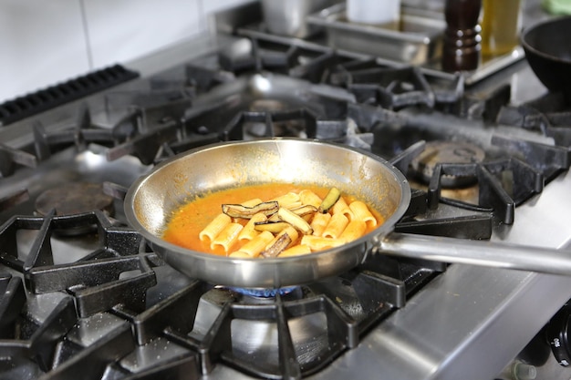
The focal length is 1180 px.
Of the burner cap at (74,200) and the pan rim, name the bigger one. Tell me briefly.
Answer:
The pan rim, by longest dimension.
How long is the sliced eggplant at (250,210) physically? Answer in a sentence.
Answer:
I make the sliced eggplant at (250,210) about 0.2 ft.
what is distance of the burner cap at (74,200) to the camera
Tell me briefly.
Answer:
About 4.6 ft from the camera.
